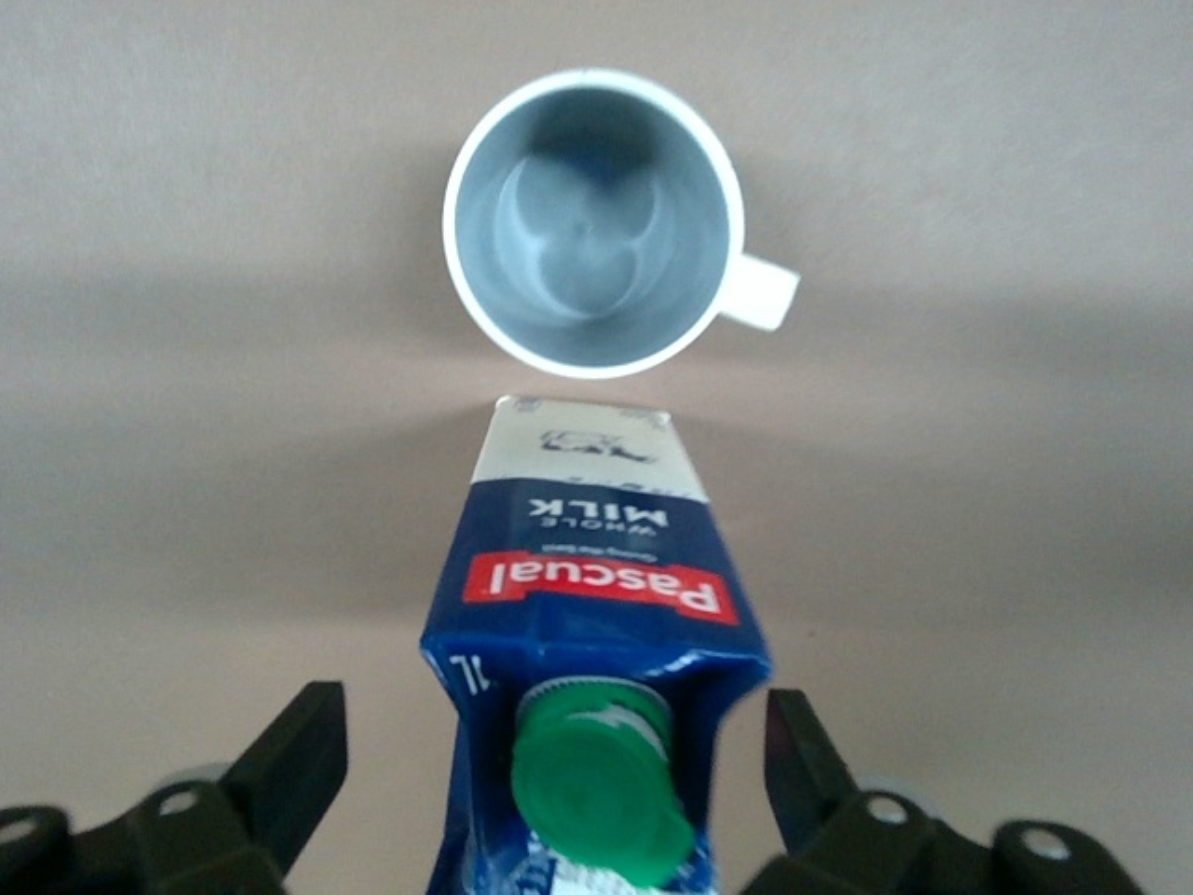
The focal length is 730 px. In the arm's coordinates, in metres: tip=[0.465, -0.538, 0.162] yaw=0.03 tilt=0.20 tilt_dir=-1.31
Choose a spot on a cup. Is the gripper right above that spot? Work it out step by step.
Cup: at (593, 232)
Spot straight below the gripper: (556, 728)
Offset right in the picture ≈ 0.017 m
Offset up in the picture ≈ 0.110 m
Picture right, in the arm's axes = (cos(yaw), sin(yaw)) = (cos(0.03), sin(0.03)) = (1.000, 0.030)
Picture up, in the arm's axes = (-sin(yaw), cos(yaw)) = (-0.030, 1.000)
Move = offset right × picture right + offset up × picture up = 0.017 × (1.000, 0.030) + 0.110 × (-0.030, 1.000) = (0.014, 0.111) m
Goal = tip + move = (0.465, -0.538) + (0.014, 0.111) = (0.479, -0.427) m
Distance to move = √(0.014² + 0.111²) = 0.112 m
Lined up (within 0.02 m)? 0.112 ≥ 0.02, so no
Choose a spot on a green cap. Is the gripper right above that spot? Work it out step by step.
Green cap: at (593, 791)
Spot straight below the gripper: (556, 728)
Offset right in the picture ≈ 0.007 m
Offset up in the picture ≈ 0.012 m (measured in the arm's xy plane; from this camera angle, the point appears below the landing spot)
Picture right, in the arm's axes = (cos(yaw), sin(yaw)) = (cos(0.03), sin(0.03)) = (1.000, 0.030)
Picture up, in the arm's axes = (-sin(yaw), cos(yaw)) = (-0.030, 1.000)
Move = offset right × picture right + offset up × picture up = 0.007 × (1.000, 0.030) + 0.012 × (-0.030, 1.000) = (0.007, 0.012) m
Goal = tip + move = (0.465, -0.538) + (0.007, 0.012) = (0.472, -0.526) m
Distance to move = √(0.007² + 0.012²) = 0.014 m
Lined up (within 0.02 m)? 0.014 < 0.02, so yes
